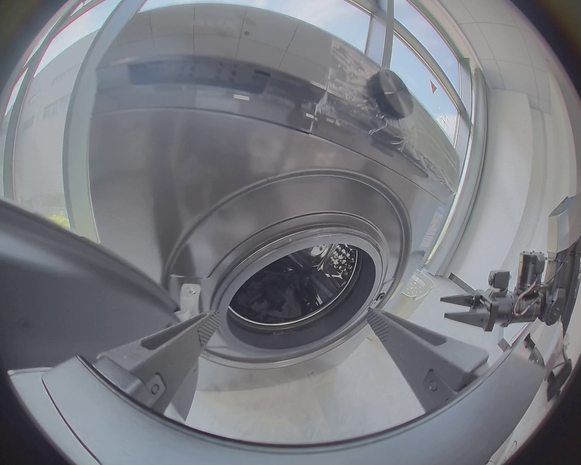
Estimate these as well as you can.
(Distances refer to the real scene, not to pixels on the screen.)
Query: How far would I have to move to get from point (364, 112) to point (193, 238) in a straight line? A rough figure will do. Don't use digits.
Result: Twenty centimetres
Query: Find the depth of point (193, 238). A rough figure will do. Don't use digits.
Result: Fourteen centimetres
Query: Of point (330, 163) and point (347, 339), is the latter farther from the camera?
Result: Yep
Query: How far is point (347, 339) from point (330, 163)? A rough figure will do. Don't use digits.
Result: Forty-five centimetres
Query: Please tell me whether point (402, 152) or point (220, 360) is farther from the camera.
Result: Point (220, 360)
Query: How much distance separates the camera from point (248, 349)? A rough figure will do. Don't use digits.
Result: Twenty-seven centimetres
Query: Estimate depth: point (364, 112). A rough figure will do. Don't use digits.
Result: Twelve centimetres
